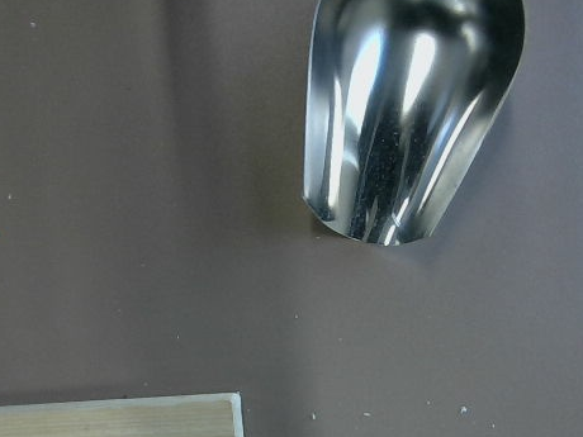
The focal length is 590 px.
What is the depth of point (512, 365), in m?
0.314
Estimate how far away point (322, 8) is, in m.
0.271
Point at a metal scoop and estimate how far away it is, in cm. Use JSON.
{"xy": [416, 60], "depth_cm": 28.2}
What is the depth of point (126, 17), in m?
0.321
